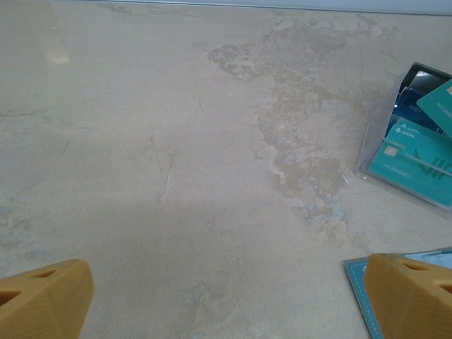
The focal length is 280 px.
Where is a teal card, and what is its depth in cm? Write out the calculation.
Pixel: (412, 160)
Edge pixels: (408, 191), (433, 131)
Span in pixels = √((433 − 408)² + (191 − 131)²) = 65 px
Real span ≈ 6.4 cm
Depth = focal length × real span ÷ span in pixels = 280 × 6.4 ÷ 65 = 27.6 cm
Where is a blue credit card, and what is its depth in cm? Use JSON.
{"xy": [405, 109], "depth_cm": 28.9}
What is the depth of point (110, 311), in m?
0.196
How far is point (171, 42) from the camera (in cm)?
39.7
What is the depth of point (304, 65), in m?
0.406
